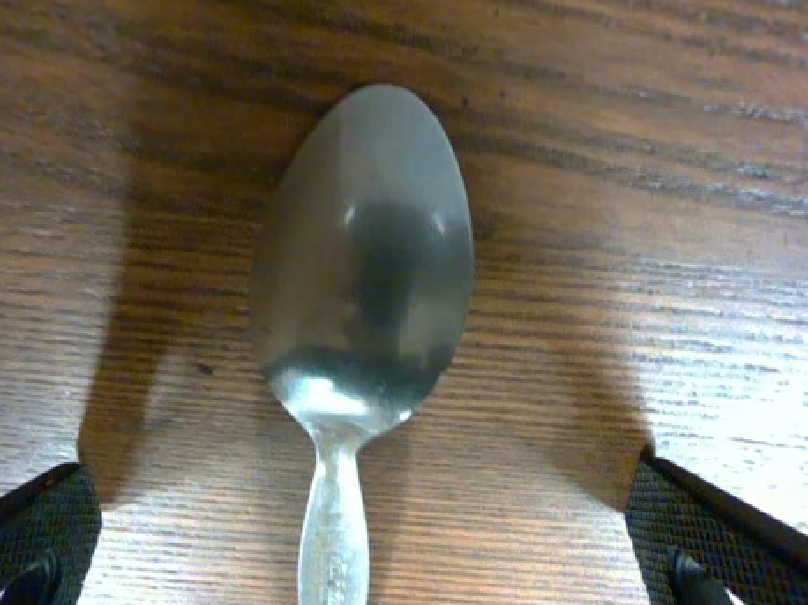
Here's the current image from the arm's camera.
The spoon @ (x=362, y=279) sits 0.043 m from the gripper's fingertips.
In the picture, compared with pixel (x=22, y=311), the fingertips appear lower.
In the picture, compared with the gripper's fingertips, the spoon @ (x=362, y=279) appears higher.
